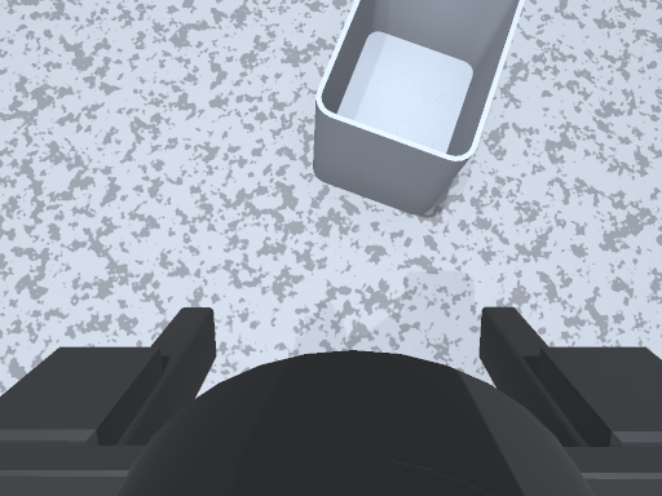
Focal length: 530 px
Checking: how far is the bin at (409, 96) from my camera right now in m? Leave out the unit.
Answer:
0.348
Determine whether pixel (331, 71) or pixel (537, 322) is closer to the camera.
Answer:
pixel (331, 71)
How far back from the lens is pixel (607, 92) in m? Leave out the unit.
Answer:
0.359
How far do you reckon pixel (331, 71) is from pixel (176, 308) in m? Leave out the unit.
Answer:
0.162
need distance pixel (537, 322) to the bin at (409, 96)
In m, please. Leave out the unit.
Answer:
0.165
